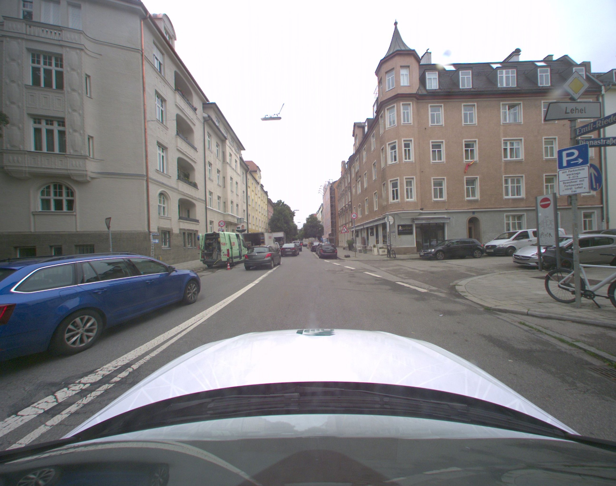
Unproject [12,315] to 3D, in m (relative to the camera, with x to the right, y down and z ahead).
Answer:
(-3.56, 0.87, 2.74)

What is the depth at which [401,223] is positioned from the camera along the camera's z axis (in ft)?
67.8

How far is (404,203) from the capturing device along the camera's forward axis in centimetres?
2020

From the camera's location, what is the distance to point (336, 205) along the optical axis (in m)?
57.3

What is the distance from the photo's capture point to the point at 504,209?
67.9 feet

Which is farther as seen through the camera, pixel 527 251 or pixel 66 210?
pixel 66 210

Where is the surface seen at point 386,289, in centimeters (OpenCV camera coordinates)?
(237, 150, 734)

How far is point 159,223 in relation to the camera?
707 inches

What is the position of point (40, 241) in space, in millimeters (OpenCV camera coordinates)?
(-16953, 15, 14365)

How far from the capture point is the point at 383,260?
17.2m

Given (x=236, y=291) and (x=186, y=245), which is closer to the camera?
(x=236, y=291)

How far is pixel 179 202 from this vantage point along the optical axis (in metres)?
23.4

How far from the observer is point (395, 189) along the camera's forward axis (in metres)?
20.7

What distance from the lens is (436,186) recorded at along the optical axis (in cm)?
2088

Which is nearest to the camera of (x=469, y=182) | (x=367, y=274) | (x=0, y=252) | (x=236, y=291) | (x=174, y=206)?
(x=236, y=291)

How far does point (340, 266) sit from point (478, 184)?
54.1 feet

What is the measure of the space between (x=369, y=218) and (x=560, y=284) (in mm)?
23850

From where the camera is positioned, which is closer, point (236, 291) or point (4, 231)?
point (236, 291)

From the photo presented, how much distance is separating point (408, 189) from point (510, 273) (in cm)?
1336

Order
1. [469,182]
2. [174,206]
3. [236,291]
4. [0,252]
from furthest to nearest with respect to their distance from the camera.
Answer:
[469,182] > [174,206] > [0,252] > [236,291]

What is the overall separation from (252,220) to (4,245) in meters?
37.7

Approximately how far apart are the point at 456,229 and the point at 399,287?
666 inches

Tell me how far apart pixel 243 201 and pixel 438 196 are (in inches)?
1306
